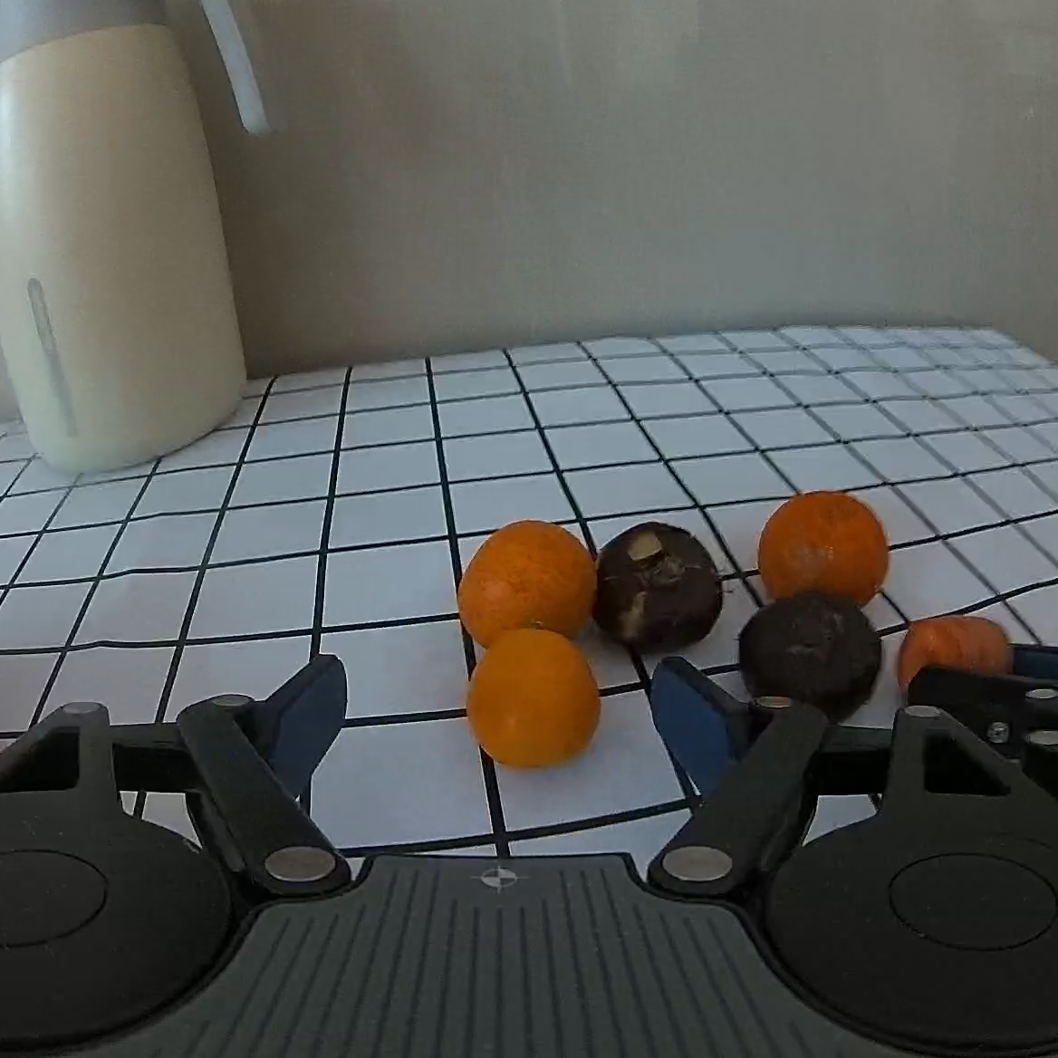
<question>If a fog effect that thickens with distance were added to this image, which of the cream thermos jug or the orange fruit near (533,708) would look more washed out? Format: JSON</question>
<answer>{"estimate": "the cream thermos jug"}</answer>
<question>Sorting the cream thermos jug and the orange fruit near (533,708) by pixel row counted from the top, smallest first, which ends up first in the list: the cream thermos jug or the orange fruit near (533,708)? Format: JSON</question>
<answer>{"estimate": "the cream thermos jug"}</answer>
<question>Pushing it toward the image centre, which direction does the cream thermos jug go: right or left? Format: JSON</question>
<answer>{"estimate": "right"}</answer>
<question>Would it be wrong to deny that the cream thermos jug is to the left of the orange fruit near (533,708), from the camera's perspective? Format: JSON</question>
<answer>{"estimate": "yes"}</answer>
<question>Using top-left origin pixel coordinates, which of the cream thermos jug or the orange fruit near (533,708) has the minimum vertical coordinate? Format: JSON</question>
<answer>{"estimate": "the cream thermos jug"}</answer>
<question>Would a student be correct in claiming the camera is closer to the cream thermos jug than to the orange fruit near (533,708)? Format: JSON</question>
<answer>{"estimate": "no"}</answer>
